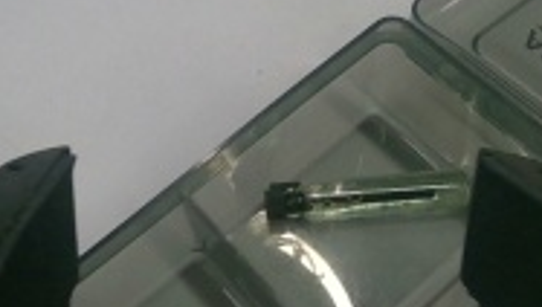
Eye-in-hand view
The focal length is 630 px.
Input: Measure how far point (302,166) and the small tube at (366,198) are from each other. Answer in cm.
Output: 2.0 cm
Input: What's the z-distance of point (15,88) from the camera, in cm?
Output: It's 19.5 cm away.
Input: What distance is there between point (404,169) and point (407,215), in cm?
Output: My estimate is 1.4 cm.
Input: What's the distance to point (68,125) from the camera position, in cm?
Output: Roughly 18.8 cm.
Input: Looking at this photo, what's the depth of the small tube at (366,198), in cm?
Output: About 17.2 cm from the camera.
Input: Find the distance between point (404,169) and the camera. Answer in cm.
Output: Maybe 17.7 cm.
